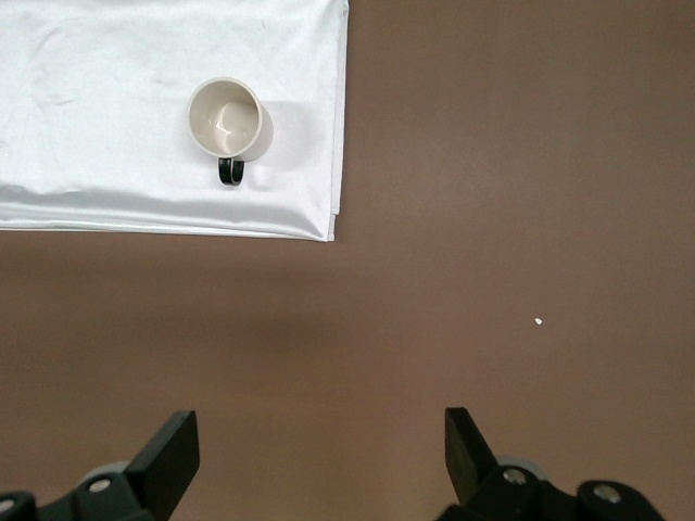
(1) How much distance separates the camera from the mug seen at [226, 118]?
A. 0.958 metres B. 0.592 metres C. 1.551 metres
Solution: B
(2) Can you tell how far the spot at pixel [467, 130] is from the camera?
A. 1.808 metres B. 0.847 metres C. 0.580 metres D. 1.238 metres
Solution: C
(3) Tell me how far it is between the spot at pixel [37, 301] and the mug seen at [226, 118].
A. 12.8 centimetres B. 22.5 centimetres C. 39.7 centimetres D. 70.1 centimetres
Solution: C
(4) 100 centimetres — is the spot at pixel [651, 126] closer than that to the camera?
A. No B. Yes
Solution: B
